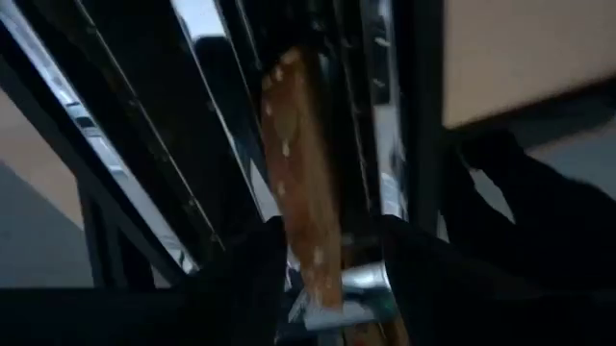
From the gripper's perspective, how far above or below its aim is the toast slice at 298,163? No need to be exact. Don't use digits.
Answer: One inch up.
For the next grasp on the toast slice at 298,163, shift left or shift right?
Answer: Left.
